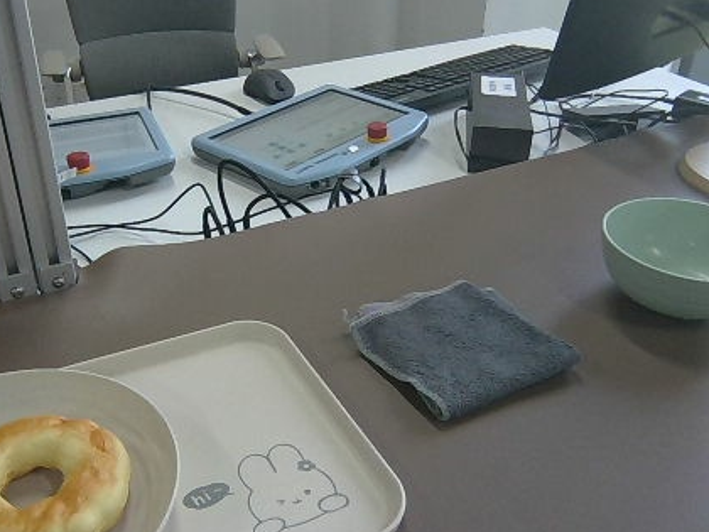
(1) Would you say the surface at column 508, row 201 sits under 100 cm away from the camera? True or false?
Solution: True.
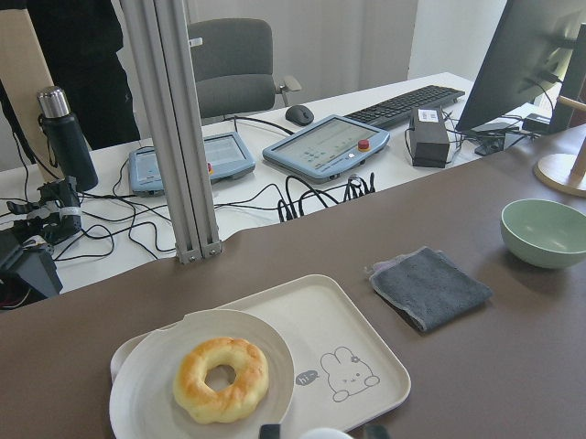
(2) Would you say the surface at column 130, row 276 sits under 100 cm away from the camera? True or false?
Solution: True.
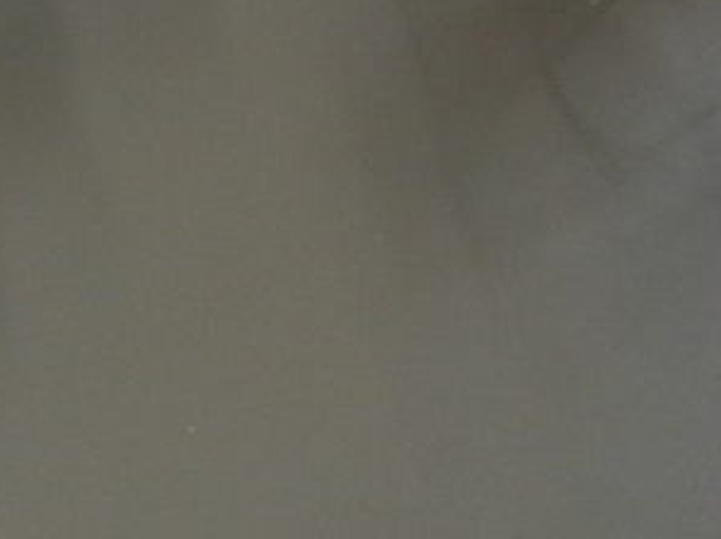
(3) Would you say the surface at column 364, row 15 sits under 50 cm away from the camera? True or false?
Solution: True.
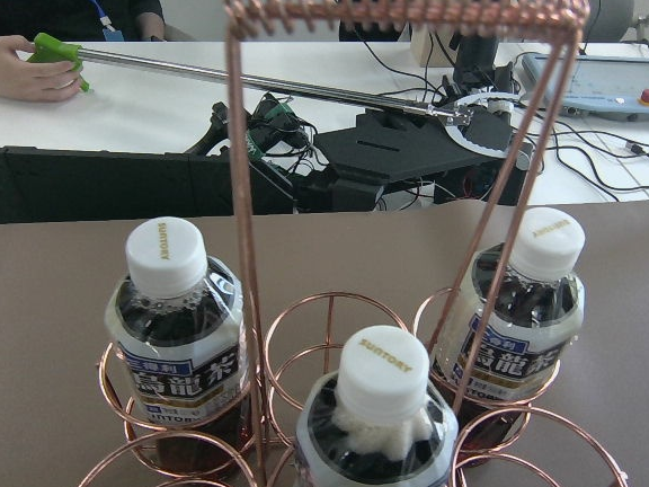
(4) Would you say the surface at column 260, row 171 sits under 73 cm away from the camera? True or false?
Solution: True.
